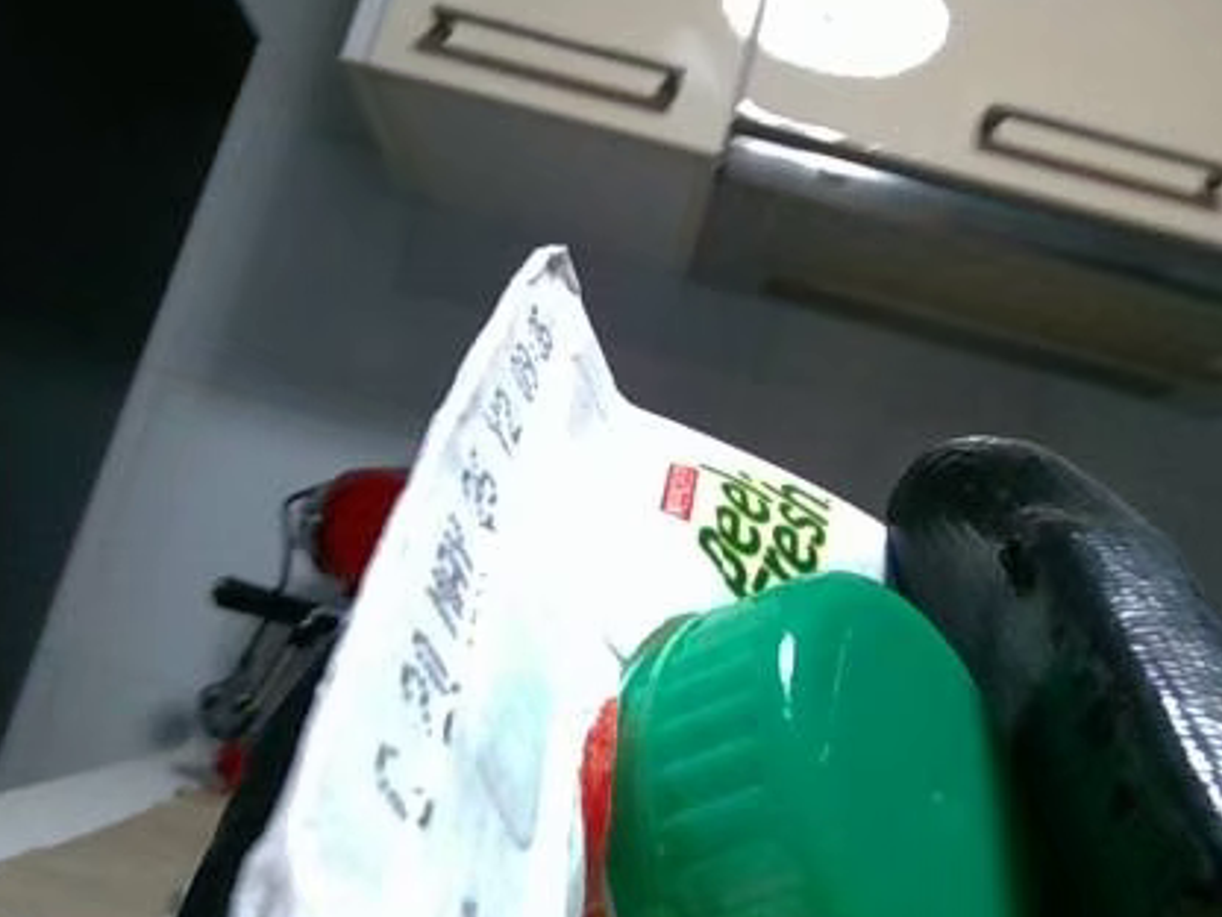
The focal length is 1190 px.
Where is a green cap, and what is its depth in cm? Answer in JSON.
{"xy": [803, 847], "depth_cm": 6.1}
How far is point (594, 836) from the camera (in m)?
0.067
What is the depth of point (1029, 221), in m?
0.876
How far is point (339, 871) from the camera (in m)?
0.063
